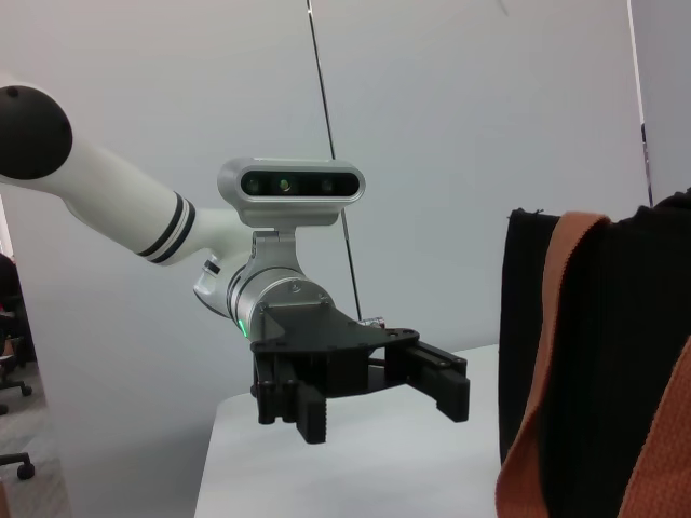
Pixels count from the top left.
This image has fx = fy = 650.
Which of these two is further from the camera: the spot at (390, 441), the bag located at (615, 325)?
The spot at (390, 441).

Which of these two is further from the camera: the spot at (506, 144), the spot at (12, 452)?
The spot at (12, 452).

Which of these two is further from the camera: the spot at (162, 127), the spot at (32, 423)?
The spot at (32, 423).

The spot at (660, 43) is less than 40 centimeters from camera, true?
No.

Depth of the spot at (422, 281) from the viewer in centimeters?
86.3 centimeters.

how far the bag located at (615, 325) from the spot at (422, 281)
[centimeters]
56.7 centimeters.

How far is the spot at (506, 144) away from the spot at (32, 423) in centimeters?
325.5 centimeters.

